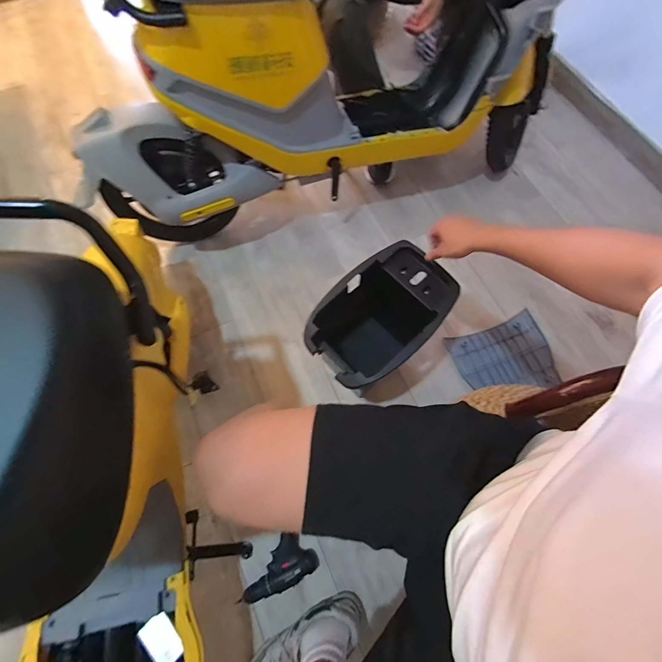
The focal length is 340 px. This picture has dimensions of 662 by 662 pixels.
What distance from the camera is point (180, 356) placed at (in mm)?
805

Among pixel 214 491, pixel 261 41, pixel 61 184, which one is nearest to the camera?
pixel 214 491

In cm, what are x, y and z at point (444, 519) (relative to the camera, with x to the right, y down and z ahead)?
(13.9, 23.0, 41.1)

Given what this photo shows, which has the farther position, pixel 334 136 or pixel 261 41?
pixel 334 136

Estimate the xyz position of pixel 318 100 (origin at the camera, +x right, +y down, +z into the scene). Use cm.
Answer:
(-2.9, -55.8, 81.4)

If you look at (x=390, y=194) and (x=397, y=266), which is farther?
(x=390, y=194)

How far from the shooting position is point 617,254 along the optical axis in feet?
1.223

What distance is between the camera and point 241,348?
1.028m

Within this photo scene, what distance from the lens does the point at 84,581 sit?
357 millimetres

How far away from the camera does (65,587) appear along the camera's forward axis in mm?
339

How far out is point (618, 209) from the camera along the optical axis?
129.2 cm

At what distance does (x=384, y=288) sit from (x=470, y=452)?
0.587m

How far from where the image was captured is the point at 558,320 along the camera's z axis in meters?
1.052

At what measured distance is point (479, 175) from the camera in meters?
1.280

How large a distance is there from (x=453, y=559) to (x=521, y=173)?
54.08 inches

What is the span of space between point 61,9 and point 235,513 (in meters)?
2.297

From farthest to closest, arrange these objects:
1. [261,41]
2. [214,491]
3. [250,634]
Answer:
[250,634]
[261,41]
[214,491]

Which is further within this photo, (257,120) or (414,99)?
(414,99)

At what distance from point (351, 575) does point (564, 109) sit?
1.945m

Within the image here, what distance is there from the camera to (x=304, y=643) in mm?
687

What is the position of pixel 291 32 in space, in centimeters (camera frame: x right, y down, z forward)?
(-8.2, -61.8, 69.7)

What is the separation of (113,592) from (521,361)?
1118 millimetres

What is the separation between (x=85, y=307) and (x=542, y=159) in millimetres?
1589
